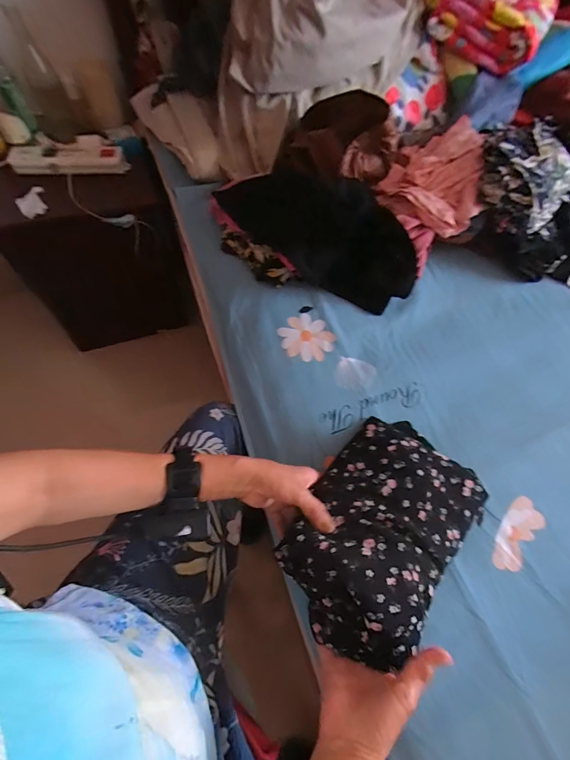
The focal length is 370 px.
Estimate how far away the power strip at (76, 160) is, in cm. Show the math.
Endpoints: (6, 159), (127, 160)
True span ≈ 28.7 cm
Span in the image = sqrt((127 - 6)^2 + (160 - 159)^2) = 121 px
Distance = focal length * true span / span in the image = 370 * 28.7 / 121 = 87.8 cm
